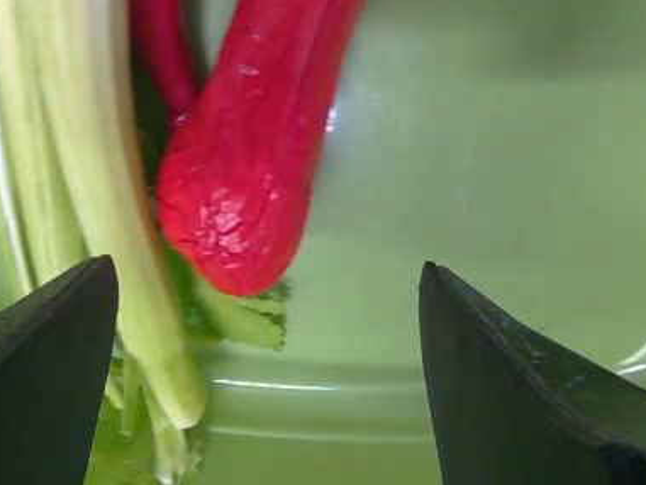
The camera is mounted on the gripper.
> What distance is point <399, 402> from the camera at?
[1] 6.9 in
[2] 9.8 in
[2]
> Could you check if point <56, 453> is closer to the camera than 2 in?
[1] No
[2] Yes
[1]
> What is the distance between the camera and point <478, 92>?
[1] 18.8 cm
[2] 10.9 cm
[1]
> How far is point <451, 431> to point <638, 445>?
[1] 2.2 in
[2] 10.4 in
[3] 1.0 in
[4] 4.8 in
[1]
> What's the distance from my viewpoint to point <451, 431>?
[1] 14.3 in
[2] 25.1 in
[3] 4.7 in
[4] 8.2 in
[3]
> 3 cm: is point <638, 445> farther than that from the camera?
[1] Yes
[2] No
[1]
